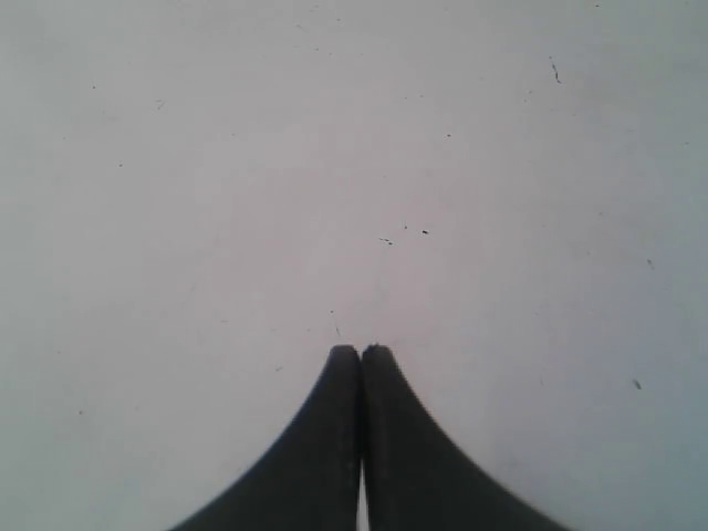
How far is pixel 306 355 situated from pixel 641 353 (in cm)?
16.1

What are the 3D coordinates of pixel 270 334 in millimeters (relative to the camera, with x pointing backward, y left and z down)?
(-291, 44, 50)

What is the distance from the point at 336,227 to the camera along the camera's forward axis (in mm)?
341

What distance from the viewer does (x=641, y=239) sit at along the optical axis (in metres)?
0.31

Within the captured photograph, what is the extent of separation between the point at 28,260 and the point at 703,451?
382 millimetres

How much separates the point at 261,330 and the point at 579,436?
0.16 meters

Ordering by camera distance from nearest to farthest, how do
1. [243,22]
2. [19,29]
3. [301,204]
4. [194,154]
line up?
[301,204] → [194,154] → [243,22] → [19,29]

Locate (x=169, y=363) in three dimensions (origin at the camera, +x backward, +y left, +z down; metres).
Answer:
(-0.287, 0.096, 0.064)

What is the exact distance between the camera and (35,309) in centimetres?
32.4

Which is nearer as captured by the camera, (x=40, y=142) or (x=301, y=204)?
(x=301, y=204)

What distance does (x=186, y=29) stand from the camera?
57.2cm

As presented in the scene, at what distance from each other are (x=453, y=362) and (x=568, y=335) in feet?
0.19

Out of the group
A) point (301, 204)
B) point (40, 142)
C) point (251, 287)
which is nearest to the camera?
point (251, 287)

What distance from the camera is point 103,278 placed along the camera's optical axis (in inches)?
13.17

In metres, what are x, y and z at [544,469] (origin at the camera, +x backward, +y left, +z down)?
(-0.229, -0.080, 0.095)

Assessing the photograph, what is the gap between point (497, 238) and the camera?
1.053ft

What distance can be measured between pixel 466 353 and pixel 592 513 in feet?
0.27

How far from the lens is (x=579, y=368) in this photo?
25.7 cm

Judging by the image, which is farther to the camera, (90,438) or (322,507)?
(90,438)

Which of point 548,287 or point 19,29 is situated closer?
point 548,287

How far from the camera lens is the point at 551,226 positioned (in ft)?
1.06

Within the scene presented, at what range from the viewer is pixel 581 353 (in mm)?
263

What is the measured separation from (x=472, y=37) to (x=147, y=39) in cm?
32.8
